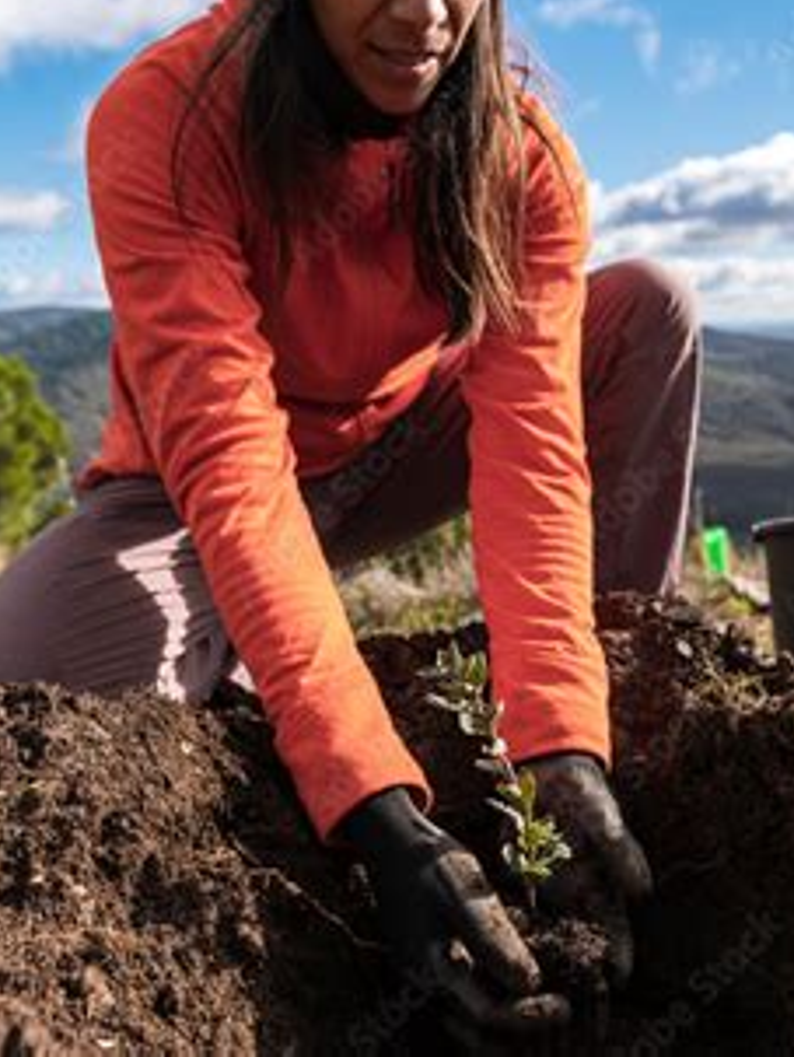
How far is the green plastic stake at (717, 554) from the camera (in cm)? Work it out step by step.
Edge pixels: (713, 525), (721, 577)
Physical size ~ 20.7 cm
Size in pixels = sqrt((721 - 713)**2 + (577 - 525)**2) = 53 px
Focal length ~ 1340 px
Distance = focal length * physical size / size in pixels = 1340 * 20.7 / 53 = 523.4 cm
